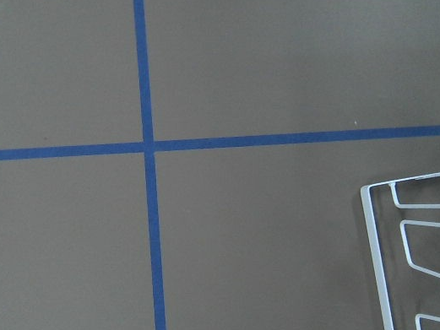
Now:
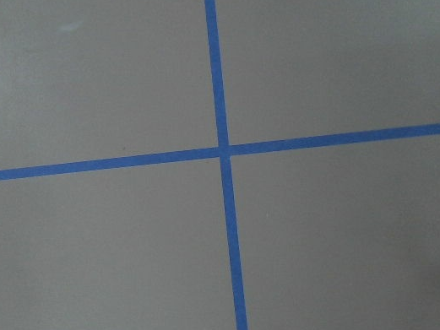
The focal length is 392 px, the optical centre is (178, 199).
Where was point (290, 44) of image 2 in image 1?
[216, 45]
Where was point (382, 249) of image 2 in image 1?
[293, 246]
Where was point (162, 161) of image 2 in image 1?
[85, 154]
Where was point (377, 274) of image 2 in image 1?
[288, 270]
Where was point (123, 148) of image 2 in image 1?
[44, 139]
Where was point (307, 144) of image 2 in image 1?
[229, 144]
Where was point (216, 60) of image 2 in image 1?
[143, 55]
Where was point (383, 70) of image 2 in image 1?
[301, 77]
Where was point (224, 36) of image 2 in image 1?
[152, 32]
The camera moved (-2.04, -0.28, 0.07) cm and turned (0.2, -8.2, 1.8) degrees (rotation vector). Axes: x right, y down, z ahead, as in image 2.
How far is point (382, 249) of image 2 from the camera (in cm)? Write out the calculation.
Same point in image 1: (293, 246)
Lens distortion: small
Corrected for the turn = (293, 246) rotated by (-0.2, 8.2, -1.8) degrees = (359, 245)
Shift in x = 359 - 382 = -23 px
Pixels from centre = 359 - 178 = 181 px
Depth = (focal length × move right - pixels from centre × move ahead) / shift = (392 × (-2.04) - 181 × 0.07) / (-23) = (-799.68 - 12.67) / (-23) = -812.35 / (-23) = 35.3 cm
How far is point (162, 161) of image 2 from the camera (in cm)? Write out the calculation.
Same point in image 1: (85, 154)
Lens distortion: small
Corrected for the turn = (85, 154) rotated by (-0.2, 8.2, -1.8) degrees = (141, 158)
Shift in x = 141 - 162 = -21 px
Pixels from centre = 141 - 178 = -37 px
Depth = (focal length × move right - pixels from centre × move ahead) / shift = (392 × (-2.04) - (-37) × 0.07) / (-21) = (-799.68 - (-2.59)) / (-21) = -797.09 / (-21) = 38.0 cm
